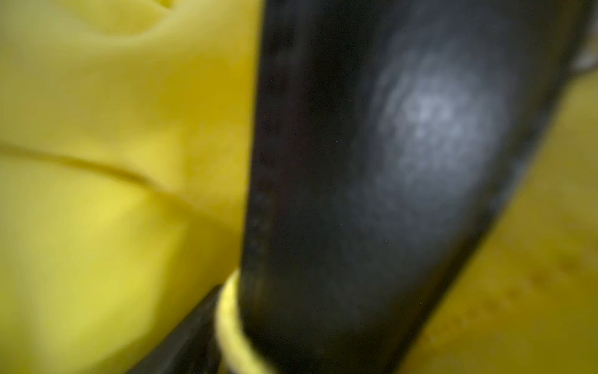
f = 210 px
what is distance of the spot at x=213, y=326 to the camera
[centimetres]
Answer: 8.4
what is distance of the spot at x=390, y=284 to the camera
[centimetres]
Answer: 6.2
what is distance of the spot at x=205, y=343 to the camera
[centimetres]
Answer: 8.6
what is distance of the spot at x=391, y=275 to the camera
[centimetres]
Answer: 6.0
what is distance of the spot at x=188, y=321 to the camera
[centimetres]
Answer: 7.8
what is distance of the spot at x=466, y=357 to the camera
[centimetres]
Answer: 6.5
